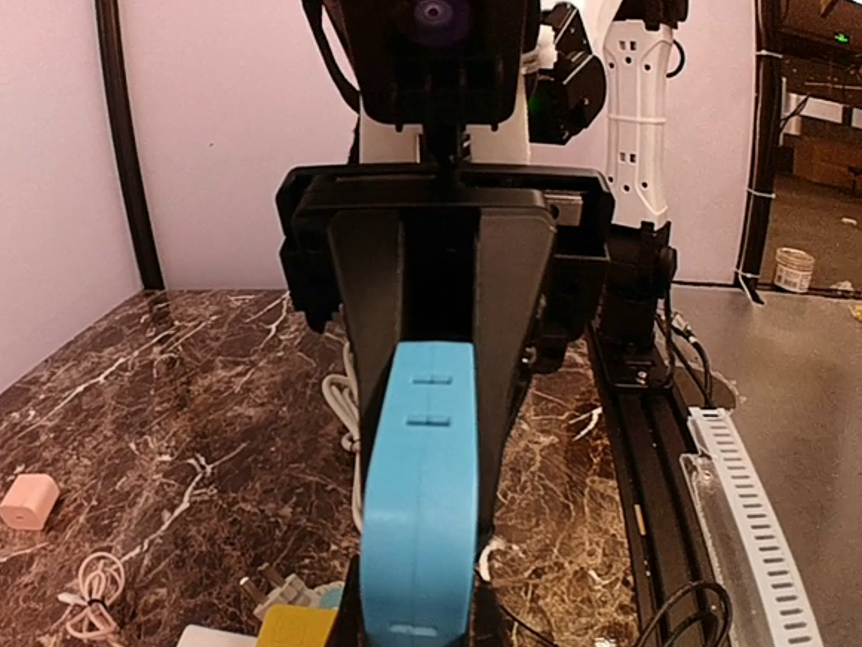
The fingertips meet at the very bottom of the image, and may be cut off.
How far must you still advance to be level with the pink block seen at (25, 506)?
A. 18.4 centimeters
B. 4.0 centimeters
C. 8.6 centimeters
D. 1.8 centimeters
A

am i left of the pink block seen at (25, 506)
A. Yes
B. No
B

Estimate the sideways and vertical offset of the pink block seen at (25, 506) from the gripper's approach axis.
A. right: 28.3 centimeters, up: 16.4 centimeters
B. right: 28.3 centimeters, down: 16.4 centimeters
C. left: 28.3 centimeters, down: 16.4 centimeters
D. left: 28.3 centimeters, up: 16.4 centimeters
C

